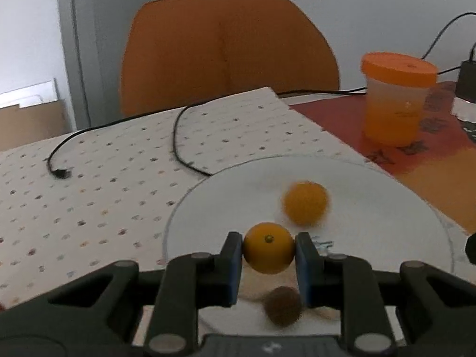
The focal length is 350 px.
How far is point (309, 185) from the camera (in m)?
0.28
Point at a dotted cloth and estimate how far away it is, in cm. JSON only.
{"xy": [15, 200], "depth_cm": 30.6}
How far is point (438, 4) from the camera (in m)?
0.76
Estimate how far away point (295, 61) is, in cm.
75.7
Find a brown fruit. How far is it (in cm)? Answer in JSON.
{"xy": [283, 306], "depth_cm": 20.3}
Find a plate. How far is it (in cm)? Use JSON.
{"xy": [392, 200], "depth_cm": 29.0}
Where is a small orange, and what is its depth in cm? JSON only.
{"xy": [268, 247], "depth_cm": 13.8}
